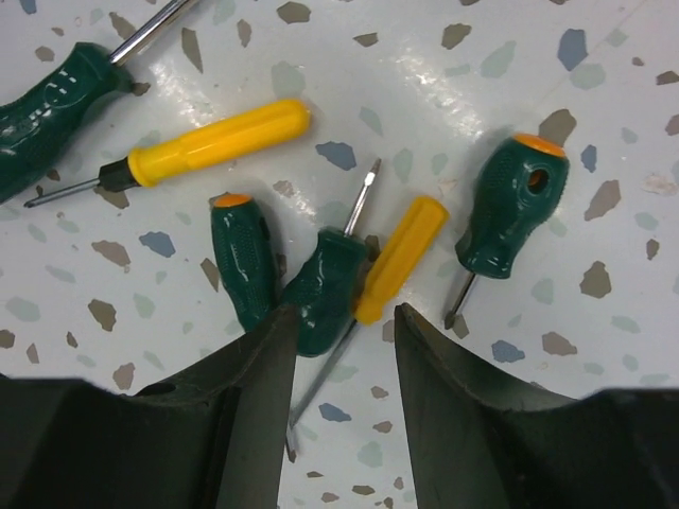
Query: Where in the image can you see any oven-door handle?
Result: not visible
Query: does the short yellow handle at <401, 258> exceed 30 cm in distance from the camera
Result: nope
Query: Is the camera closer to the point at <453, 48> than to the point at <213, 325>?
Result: yep
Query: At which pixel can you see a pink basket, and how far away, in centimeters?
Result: not visible
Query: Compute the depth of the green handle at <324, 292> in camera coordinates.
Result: 18.8 cm
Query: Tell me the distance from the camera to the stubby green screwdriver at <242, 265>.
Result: 18.8 cm
